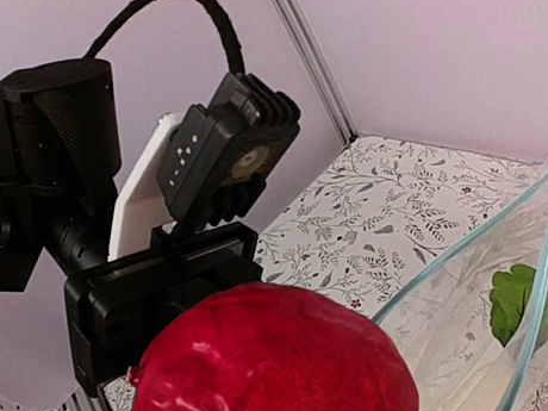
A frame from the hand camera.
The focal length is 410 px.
depth margin the spot at (x=369, y=132) over the spot at (x=464, y=319):
16.7 inches
the spot at (x=4, y=383) to the spot at (x=369, y=132) dist:
34.2 inches
distance from the spot at (x=529, y=119) to the spot at (x=464, y=319):
12.9 inches
d(the spot at (x=253, y=25), the spot at (x=517, y=55)):
18.0 inches
the spot at (x=4, y=383) camera distance:
21.9 inches
